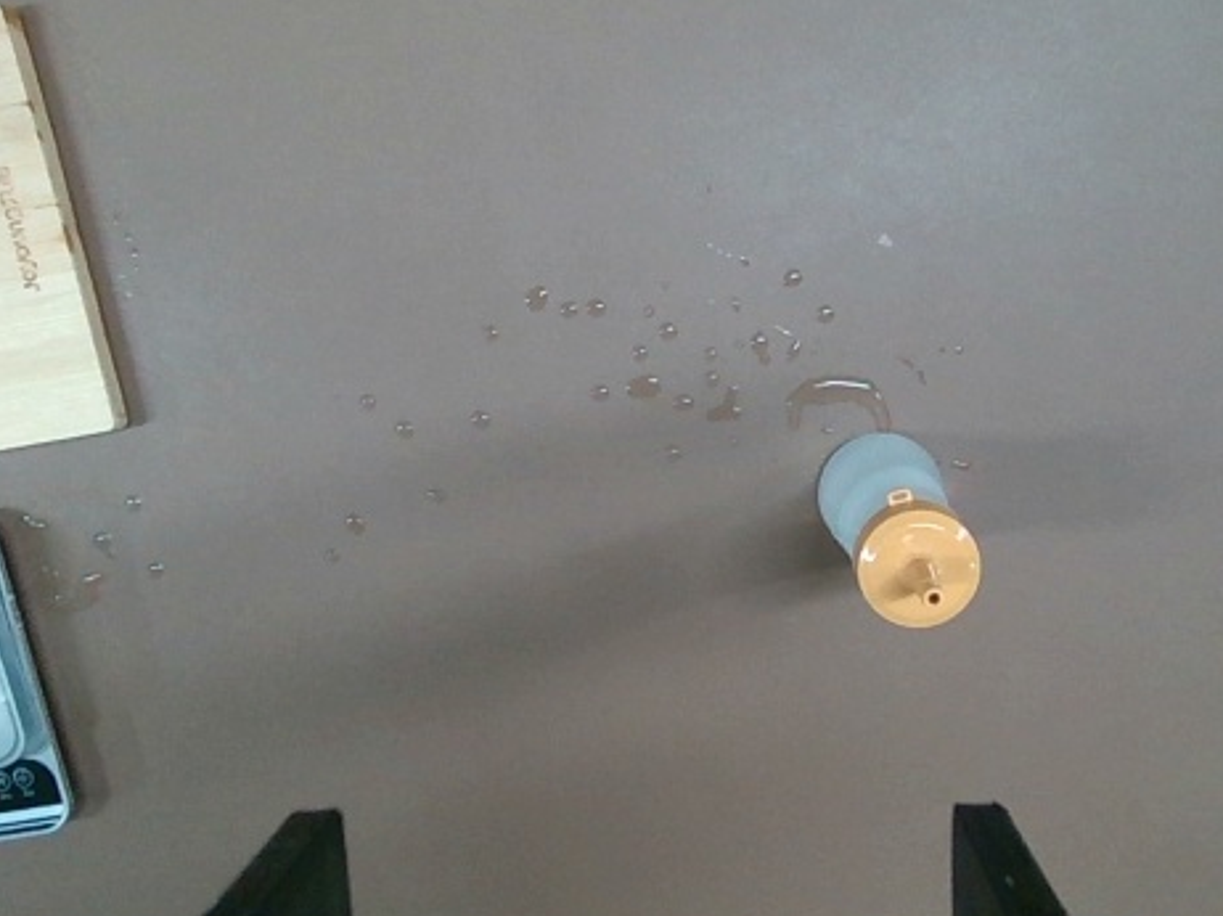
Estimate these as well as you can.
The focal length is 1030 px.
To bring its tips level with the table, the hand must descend 435 millimetres.
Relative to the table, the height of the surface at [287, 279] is 0 millimetres.
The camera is 586 millimetres above the table.
